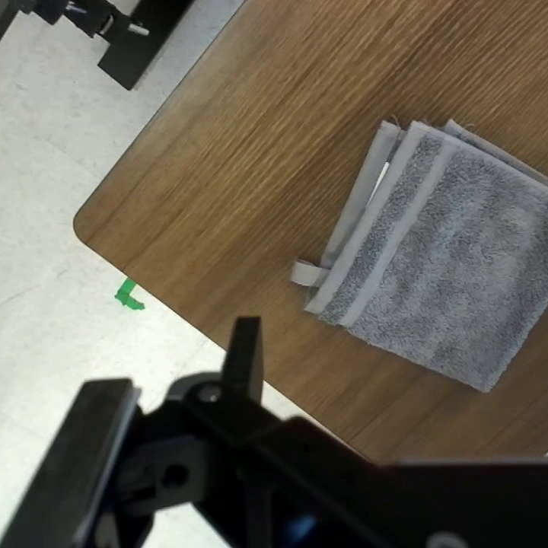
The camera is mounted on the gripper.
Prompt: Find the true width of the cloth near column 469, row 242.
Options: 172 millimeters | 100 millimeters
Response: 172 millimeters

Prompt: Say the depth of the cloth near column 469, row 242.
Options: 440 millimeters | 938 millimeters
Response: 440 millimeters

